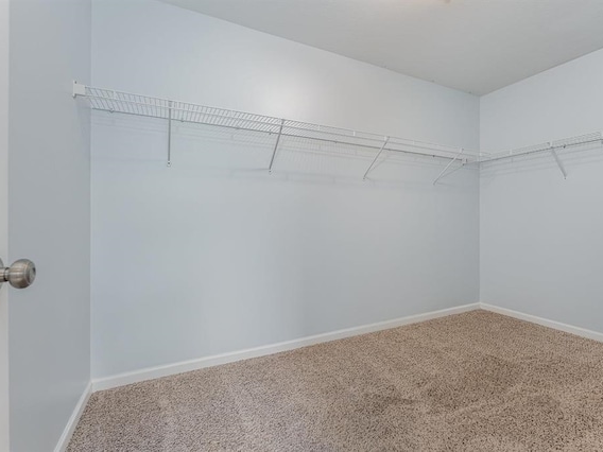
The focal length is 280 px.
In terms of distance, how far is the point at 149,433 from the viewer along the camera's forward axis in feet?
4.17

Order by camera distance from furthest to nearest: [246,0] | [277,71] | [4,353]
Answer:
[277,71], [246,0], [4,353]

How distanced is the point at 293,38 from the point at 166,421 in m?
2.55

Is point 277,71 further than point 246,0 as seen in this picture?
Yes

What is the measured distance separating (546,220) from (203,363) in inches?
122

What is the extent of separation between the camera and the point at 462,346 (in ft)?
7.12

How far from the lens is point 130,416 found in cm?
137

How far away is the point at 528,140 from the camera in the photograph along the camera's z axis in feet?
8.90

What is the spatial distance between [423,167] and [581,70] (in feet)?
4.62

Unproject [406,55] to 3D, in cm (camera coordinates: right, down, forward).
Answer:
(86, -140, 231)

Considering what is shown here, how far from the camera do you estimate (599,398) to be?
1560 millimetres

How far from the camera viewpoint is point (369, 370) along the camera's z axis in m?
1.83

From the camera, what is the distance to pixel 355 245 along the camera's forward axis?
236cm

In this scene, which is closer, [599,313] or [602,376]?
[602,376]

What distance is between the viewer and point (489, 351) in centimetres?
209

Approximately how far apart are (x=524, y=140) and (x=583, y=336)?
178 cm

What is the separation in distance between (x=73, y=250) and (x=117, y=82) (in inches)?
39.9

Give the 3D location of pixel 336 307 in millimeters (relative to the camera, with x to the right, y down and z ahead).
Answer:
(280, 665, 2284)

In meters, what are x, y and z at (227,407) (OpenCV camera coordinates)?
(-0.39, 0.96, 1.45)

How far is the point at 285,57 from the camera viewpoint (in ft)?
6.83

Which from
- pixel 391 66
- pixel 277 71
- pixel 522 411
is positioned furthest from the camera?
pixel 391 66

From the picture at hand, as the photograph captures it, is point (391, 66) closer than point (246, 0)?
No

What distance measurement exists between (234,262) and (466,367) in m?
1.70
